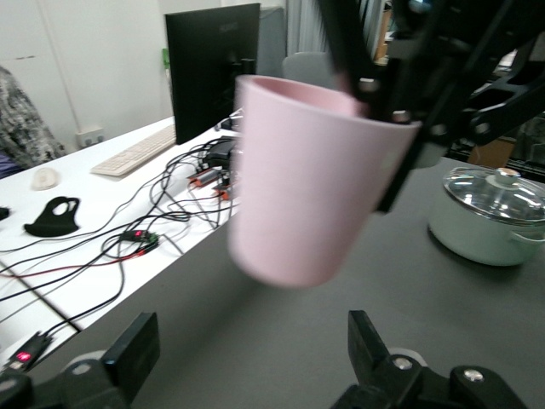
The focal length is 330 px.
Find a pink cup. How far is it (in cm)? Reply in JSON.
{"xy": [317, 165], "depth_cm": 14.4}
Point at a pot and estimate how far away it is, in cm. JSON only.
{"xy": [487, 216], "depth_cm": 68.6}
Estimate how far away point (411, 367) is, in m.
0.103
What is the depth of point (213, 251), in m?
0.770
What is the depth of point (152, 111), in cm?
259.6
